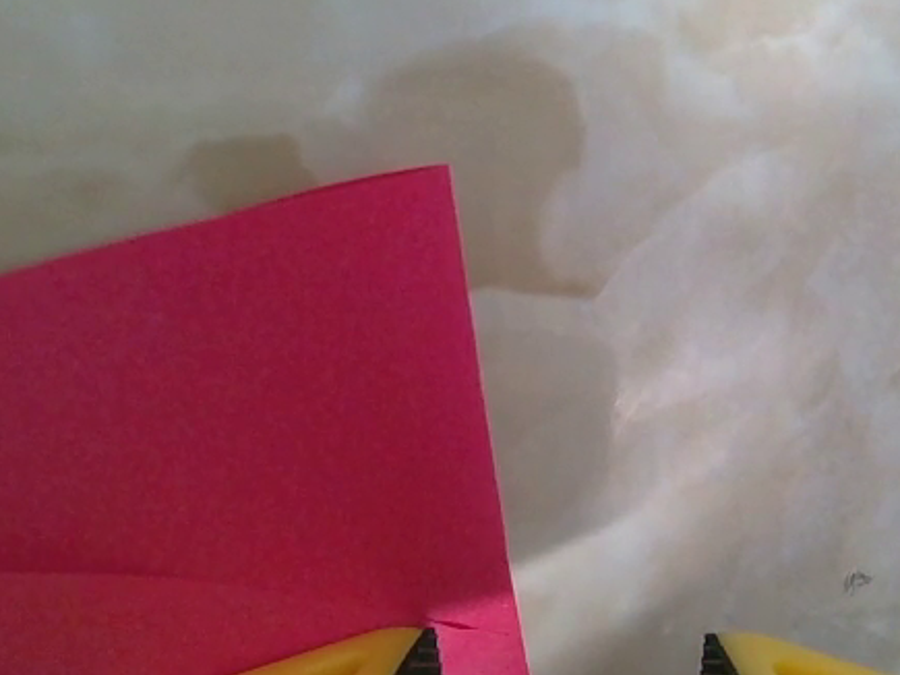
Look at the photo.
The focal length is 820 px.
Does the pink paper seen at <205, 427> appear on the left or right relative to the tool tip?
left
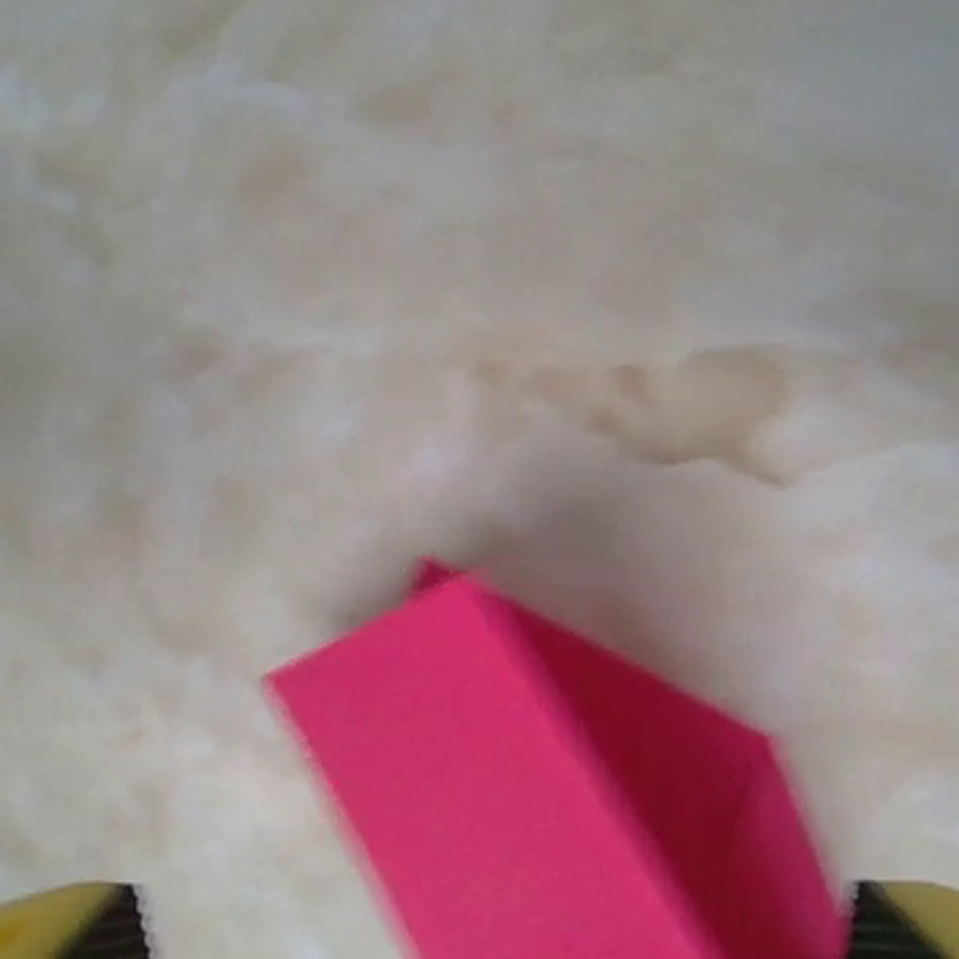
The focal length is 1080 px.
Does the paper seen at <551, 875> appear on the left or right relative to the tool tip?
right
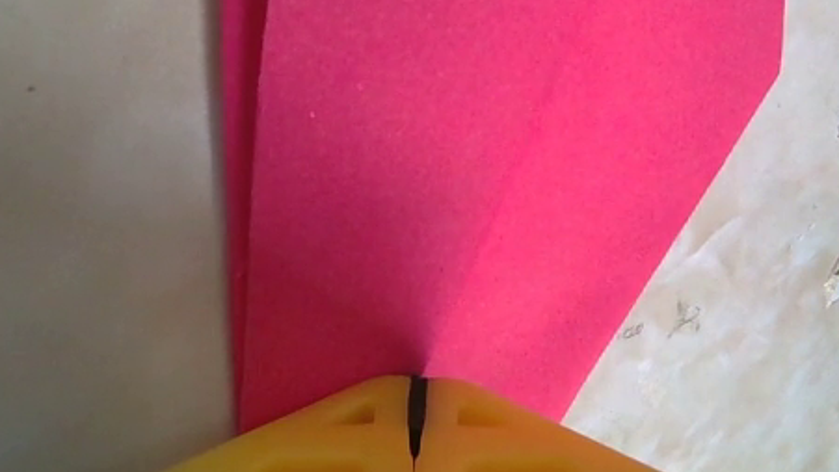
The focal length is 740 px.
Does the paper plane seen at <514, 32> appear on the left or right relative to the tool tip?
right
